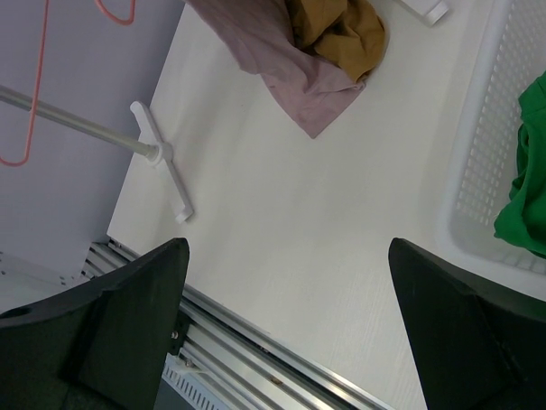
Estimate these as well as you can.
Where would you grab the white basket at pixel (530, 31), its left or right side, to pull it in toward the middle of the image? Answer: Left
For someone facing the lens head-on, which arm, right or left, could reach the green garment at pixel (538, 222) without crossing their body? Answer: Left
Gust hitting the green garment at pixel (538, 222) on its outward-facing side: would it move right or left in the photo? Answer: Left
